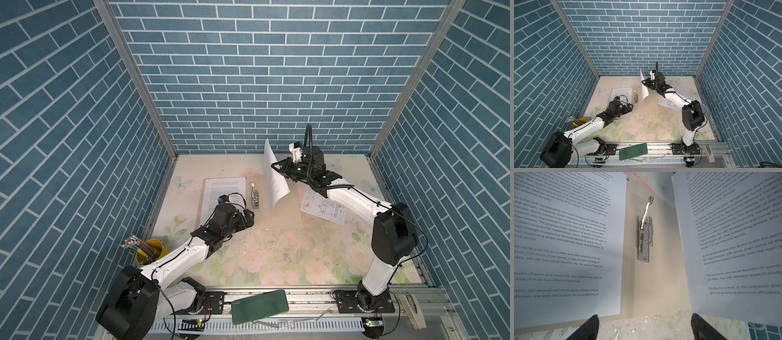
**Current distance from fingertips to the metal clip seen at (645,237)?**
16.8 centimeters.

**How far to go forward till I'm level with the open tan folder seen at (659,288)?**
11.2 centimeters.

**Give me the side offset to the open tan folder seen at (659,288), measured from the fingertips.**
3.6 centimeters to the right.

